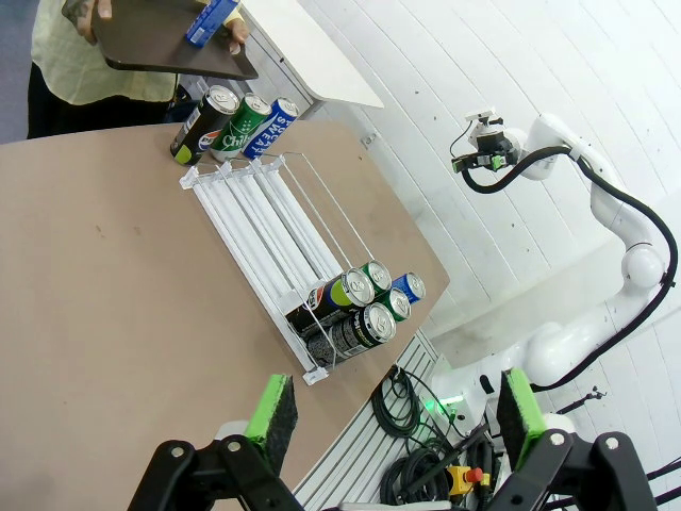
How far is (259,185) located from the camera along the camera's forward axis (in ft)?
2.27

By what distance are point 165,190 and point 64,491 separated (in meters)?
0.43

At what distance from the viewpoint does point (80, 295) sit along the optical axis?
374mm

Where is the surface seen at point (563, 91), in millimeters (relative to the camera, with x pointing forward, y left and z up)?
(1597, -1134, 861)

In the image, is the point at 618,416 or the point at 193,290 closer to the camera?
the point at 193,290

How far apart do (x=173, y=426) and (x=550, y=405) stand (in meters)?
2.27

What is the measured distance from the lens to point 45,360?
1.017 feet

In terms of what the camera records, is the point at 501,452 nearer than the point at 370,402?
No

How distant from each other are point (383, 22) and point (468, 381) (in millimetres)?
1953

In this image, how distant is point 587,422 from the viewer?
1.86 metres

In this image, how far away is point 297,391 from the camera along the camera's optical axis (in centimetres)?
54.1

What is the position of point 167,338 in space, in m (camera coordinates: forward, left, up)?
(0.436, 0.211, -0.095)

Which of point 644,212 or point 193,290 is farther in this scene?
point 644,212

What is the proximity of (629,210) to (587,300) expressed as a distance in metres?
1.26

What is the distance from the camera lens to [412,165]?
209.6 centimetres

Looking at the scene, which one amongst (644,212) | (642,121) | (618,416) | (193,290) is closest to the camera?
(193,290)

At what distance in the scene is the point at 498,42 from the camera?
1680 millimetres

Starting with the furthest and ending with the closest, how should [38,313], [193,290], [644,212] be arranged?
[644,212]
[193,290]
[38,313]

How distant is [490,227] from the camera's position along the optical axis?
194.9 cm

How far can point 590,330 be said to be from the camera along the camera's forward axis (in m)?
0.75

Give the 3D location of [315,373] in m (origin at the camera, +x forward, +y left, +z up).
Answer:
(0.558, 0.036, -0.167)

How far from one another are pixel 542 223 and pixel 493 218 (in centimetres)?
26.6

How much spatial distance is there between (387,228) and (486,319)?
133.5 cm
